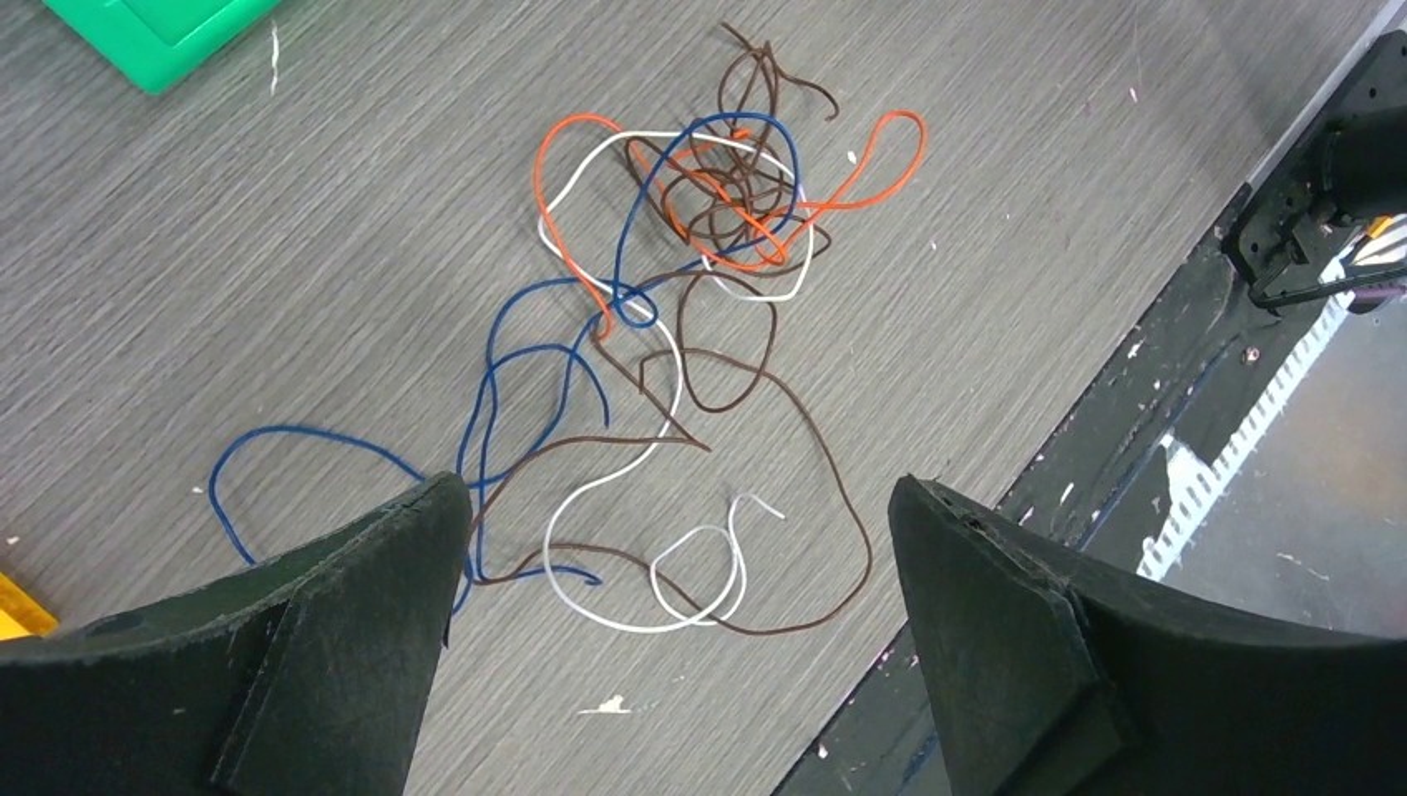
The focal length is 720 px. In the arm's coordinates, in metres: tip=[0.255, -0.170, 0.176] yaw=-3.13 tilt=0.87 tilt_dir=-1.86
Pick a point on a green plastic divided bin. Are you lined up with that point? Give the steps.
Green plastic divided bin: pixel (153, 33)
Where the gripper would land if lowered straight down: (567, 422)
Offset right in the picture ≈ -0.131 m
Offset up in the picture ≈ 0.126 m
Picture right, in the arm's axes = (cos(yaw), sin(yaw)) = (cos(-3.13), sin(-3.13)) = (-1.000, -0.012)
Picture up, in the arm's axes = (-sin(yaw), cos(yaw)) = (0.012, -1.000)
Move = offset right × picture right + offset up × picture up = -0.131 × (-1.000, -0.012) + 0.126 × (0.012, -1.000) = (0.133, -0.124) m
Goal = tip + move = (0.255, -0.170) + (0.133, -0.124) = (0.388, -0.294) m
Length of the move = √(0.133² + (-0.124)²) = 0.182 m
Lined up (within 0.02 m)? 0.182 ≥ 0.02, so no
